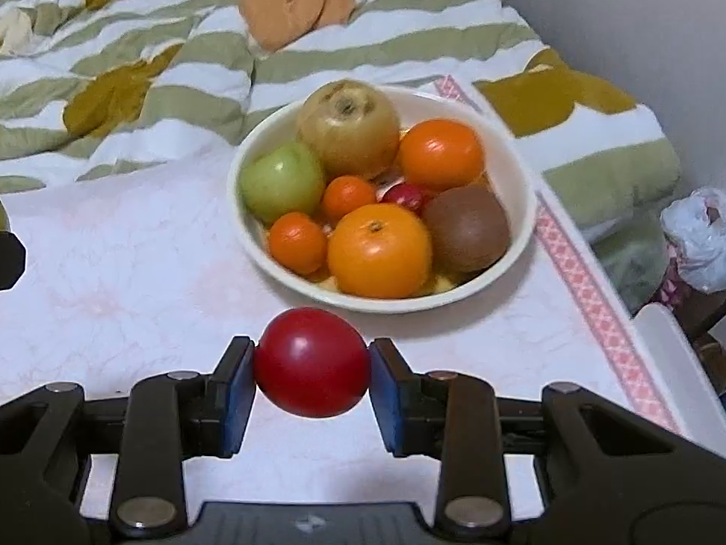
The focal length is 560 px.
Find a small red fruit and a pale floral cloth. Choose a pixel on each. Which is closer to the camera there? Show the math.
Small red fruit: pixel (312, 374), depth ≈ 13.0 cm
Pale floral cloth: pixel (122, 282), depth ≈ 34.8 cm
Compare the depths: 13.0 < 34.8
Answer: small red fruit
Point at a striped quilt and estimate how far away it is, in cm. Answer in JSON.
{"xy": [151, 58], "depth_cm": 86.0}
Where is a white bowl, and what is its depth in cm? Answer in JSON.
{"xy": [521, 185], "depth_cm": 34.8}
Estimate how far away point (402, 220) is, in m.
0.30
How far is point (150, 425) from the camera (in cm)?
8.2
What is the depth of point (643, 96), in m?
0.82
